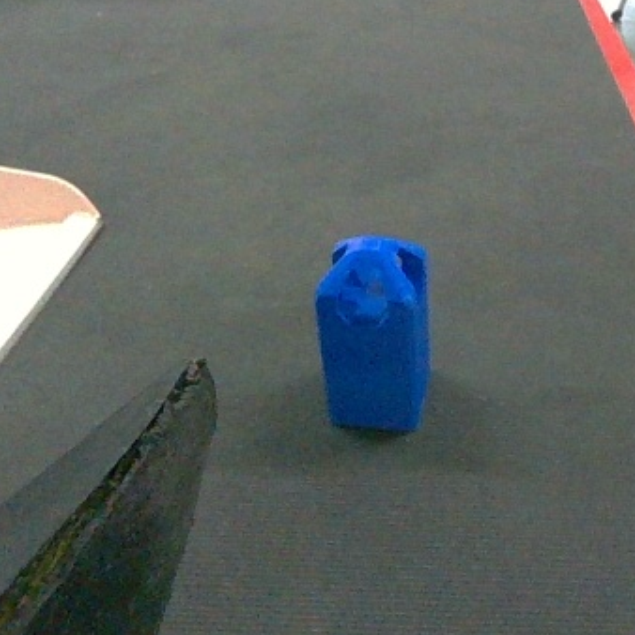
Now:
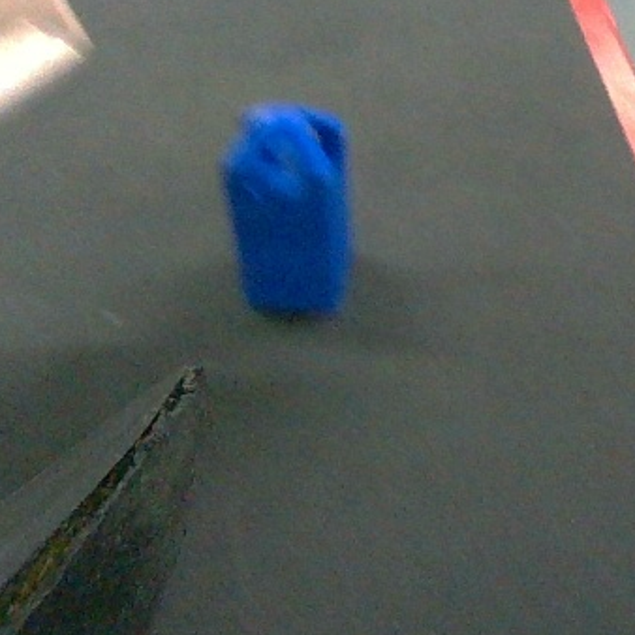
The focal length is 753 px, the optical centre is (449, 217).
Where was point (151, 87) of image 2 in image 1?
[245, 213]
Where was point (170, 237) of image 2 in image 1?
[261, 356]
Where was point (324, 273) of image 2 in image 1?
[407, 394]
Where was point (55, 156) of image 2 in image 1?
[159, 278]
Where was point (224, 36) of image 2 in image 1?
[311, 165]
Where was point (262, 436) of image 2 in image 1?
[346, 555]
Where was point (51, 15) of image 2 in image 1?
moved
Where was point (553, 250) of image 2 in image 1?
[626, 373]
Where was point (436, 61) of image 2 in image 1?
[509, 186]
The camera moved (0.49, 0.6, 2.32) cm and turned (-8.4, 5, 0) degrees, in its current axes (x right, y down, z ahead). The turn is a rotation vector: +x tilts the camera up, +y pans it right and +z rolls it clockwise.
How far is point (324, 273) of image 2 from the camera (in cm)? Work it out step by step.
Match in image 1: (407, 394)
Lens distortion: small
Without the rotation = (407, 394) rotated by (8.4, -5, 0) degrees = (342, 282)
Disparity in x = 342 - 324 = 18 px
Pixels from centre = 342 - 449 = -107 px
Depth = (focal length * move right - pixels from centre * move ahead) / disparity = (753 * 0.49 - (-107) * 2.32) / 18 = (368.97 - (-248.24)) / 18 = 617.21 / 18 = 34.3 cm
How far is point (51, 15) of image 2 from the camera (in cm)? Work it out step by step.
Match in image 1: it moved, so can't triangulate
Estimated depth ~ 26.8 cm
